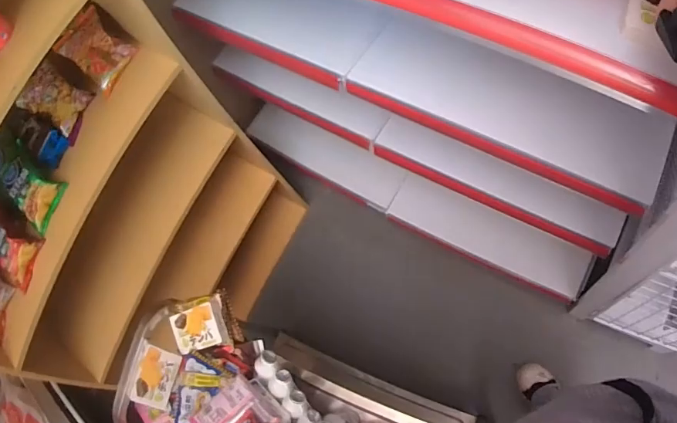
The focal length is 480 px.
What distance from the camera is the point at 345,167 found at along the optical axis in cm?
164.7

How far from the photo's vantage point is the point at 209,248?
1.44 meters

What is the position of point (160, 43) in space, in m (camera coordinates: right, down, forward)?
(-0.442, -0.363, 1.017)

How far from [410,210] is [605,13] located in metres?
1.09

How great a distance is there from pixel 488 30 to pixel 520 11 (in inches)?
2.12

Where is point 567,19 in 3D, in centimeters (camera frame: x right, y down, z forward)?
(29.9, -25.9, 54.8)

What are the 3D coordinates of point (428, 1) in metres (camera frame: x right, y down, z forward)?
(0.121, -0.306, 0.638)

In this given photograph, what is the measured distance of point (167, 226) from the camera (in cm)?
120.6

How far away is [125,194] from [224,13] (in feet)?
1.77

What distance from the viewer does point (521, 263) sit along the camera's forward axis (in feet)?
4.73

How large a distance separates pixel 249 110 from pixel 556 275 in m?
1.23

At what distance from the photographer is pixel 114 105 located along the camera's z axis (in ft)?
3.30

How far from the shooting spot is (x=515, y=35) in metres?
0.59

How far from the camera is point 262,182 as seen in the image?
1.50m

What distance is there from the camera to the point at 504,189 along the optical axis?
3.672ft

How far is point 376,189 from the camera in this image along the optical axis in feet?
5.33
